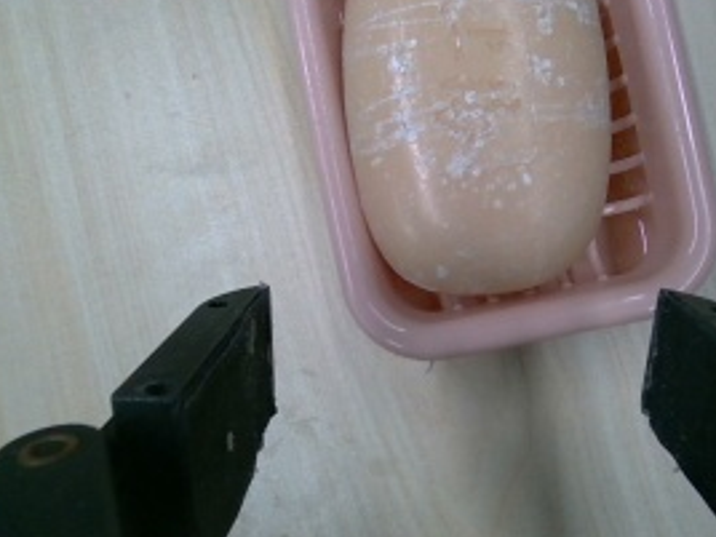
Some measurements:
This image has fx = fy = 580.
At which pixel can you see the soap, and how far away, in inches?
(479,108), 4.7 in
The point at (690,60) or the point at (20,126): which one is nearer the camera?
point at (690,60)
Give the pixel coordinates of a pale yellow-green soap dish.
not in frame
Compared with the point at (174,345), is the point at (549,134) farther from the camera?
yes
